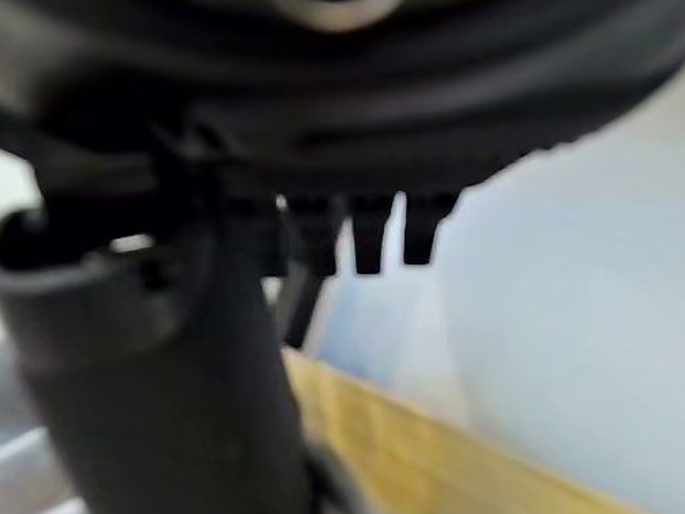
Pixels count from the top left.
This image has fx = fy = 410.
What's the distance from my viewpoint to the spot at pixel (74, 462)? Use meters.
0.062 meters, roughly.
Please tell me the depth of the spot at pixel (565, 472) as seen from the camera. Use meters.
Depth: 0.172 meters.
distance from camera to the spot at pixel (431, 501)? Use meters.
The depth is 0.159 meters.
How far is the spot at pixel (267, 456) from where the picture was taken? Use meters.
I'd estimate 0.073 meters.
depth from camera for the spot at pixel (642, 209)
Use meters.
It's roughly 0.159 meters from the lens.
